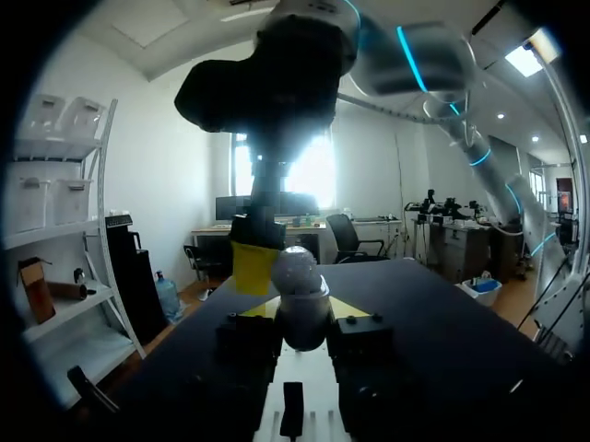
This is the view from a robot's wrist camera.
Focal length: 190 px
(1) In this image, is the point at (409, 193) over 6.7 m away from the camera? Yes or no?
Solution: no
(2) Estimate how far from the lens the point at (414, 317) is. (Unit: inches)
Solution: 12.3 in
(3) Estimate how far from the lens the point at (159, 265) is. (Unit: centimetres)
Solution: 167.4 cm
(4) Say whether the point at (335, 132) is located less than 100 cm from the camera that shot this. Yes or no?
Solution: no
